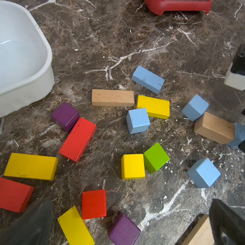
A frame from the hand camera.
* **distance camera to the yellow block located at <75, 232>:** 19.5 cm
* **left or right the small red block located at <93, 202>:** left
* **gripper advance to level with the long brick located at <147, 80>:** 24.1 cm
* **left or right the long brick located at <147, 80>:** right
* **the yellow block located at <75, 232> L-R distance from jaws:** 6.9 cm left
